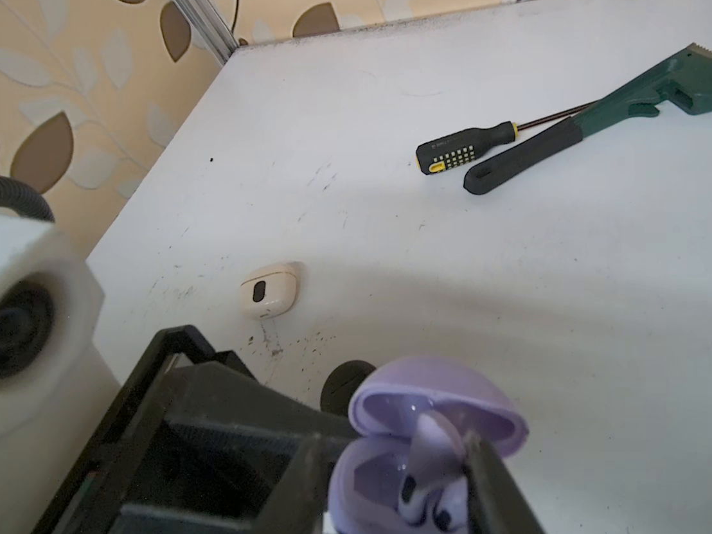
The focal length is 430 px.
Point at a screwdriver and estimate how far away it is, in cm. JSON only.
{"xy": [457, 148], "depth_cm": 39.1}
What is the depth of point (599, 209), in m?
0.335
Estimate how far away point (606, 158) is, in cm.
35.8
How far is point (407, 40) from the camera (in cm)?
56.8
